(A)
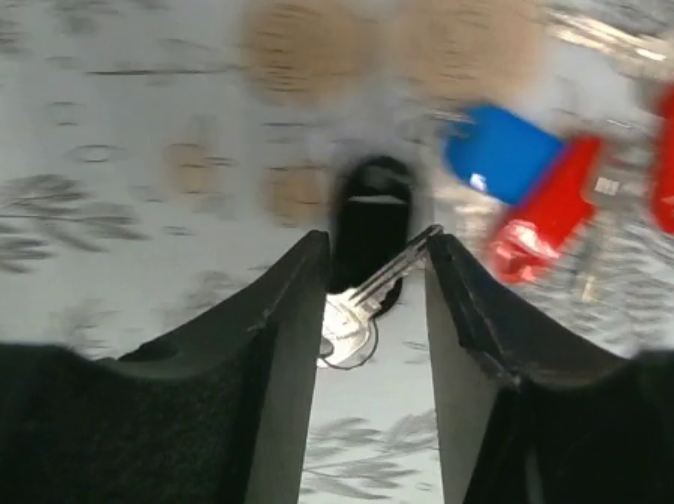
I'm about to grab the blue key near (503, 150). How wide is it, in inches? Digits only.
1.2
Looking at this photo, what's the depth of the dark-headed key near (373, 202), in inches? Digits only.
6.0
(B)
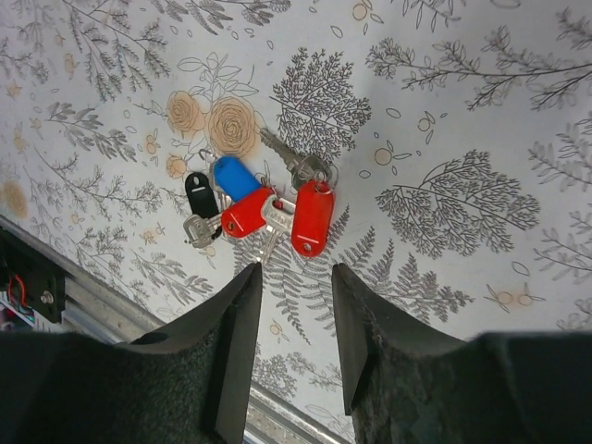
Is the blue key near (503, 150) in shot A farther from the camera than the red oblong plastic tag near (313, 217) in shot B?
no
